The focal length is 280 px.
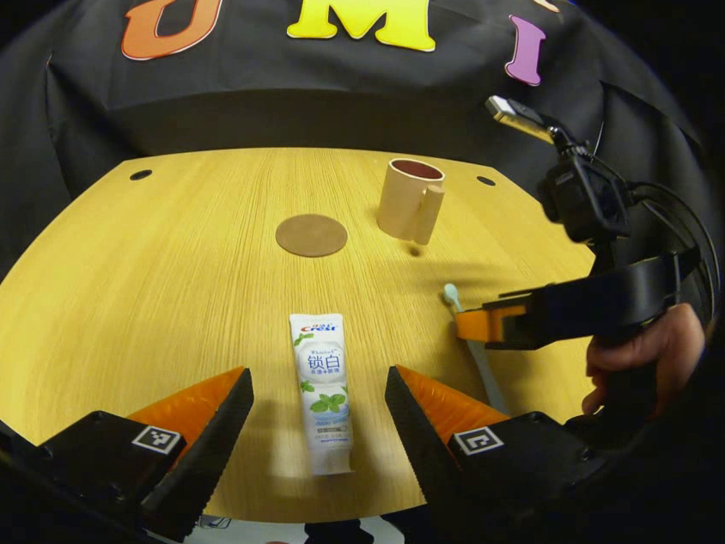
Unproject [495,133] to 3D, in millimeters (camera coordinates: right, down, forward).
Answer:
(390, -433, 620)

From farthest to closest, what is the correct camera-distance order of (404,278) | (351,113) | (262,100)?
(351,113), (262,100), (404,278)

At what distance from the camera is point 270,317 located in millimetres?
235

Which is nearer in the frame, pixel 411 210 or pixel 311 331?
pixel 311 331

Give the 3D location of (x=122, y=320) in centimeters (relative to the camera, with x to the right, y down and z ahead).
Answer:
(-22.9, 5.5, 18.7)

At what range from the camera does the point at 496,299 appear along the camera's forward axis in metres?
0.300

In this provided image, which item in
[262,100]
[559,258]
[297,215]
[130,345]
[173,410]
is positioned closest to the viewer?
[173,410]

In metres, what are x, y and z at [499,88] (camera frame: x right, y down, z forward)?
(0.391, -0.542, 0.508)

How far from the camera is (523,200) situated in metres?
0.568

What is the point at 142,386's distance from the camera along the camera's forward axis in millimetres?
151

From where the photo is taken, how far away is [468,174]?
2.017 ft

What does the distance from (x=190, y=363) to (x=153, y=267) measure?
0.146 meters

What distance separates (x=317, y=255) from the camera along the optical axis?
30.6cm

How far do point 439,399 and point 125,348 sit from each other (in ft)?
0.829

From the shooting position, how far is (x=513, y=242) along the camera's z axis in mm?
403

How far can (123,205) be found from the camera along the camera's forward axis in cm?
31.5

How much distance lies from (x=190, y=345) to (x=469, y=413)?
21.6 centimetres

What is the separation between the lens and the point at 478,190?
54.0 centimetres

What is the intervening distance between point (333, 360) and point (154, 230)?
0.999ft

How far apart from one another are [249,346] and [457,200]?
0.442 m

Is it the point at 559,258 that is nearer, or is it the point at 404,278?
the point at 404,278

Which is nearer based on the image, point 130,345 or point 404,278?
point 130,345

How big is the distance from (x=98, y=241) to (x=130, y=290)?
143mm
